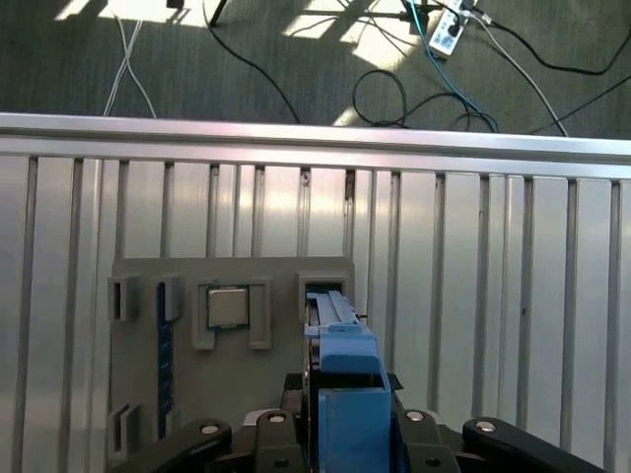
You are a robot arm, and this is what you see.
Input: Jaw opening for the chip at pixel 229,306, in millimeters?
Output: 32 millimeters
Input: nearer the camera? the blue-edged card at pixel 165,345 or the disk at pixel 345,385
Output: the disk
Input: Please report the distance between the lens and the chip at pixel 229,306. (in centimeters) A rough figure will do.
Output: 32 centimeters
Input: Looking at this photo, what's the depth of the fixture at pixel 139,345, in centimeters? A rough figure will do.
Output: 33 centimeters
